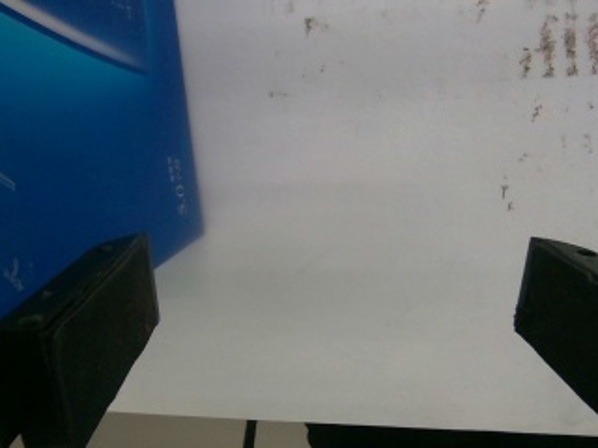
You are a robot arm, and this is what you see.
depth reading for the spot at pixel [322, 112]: 0.234 m.
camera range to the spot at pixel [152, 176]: 0.193 m.
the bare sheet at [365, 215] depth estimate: 0.245 m.
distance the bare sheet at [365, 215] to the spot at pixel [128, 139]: 0.138 m.
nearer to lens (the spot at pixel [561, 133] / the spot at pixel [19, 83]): The spot at pixel [19, 83].
